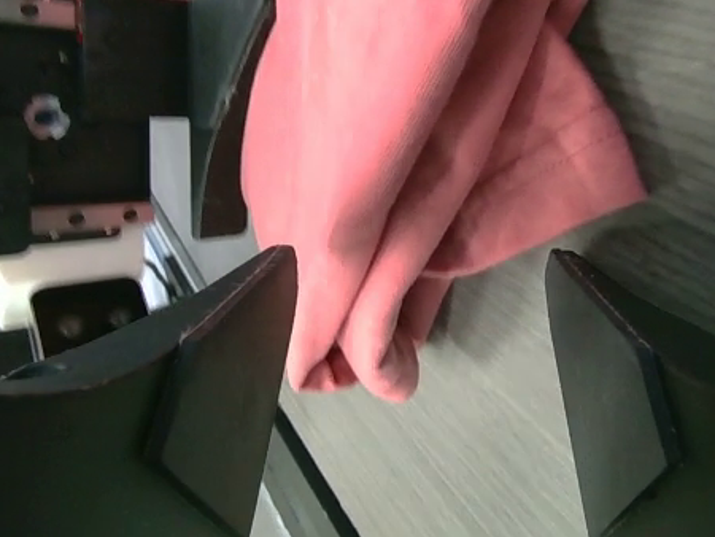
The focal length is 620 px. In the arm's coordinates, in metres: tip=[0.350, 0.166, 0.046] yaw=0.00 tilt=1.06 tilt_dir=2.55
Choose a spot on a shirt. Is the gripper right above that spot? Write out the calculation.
Shirt: at (398, 91)
Where the gripper would land: (471, 242)
Gap right in the picture ≈ 0.000 m
Gap up in the picture ≈ 0.041 m
Picture right, in the arm's axes = (cos(yaw), sin(yaw)) = (cos(0.00), sin(0.00)) = (1.000, 0.000)
Picture up, in the arm's axes = (-sin(yaw), cos(yaw)) = (0.000, 1.000)
Move = gap right × picture right + gap up × picture up = 0.000 × (1.000, 0.000) + 0.041 × (0.000, 1.000) = (0.000, 0.041) m
Goal = tip + move = (0.350, 0.166) + (0.000, 0.041) = (0.350, 0.207) m
Distance to move = √(0.000² + 0.041²) = 0.041 m
Lined up (within 0.02 m)? 0.041 ≥ 0.02, so no
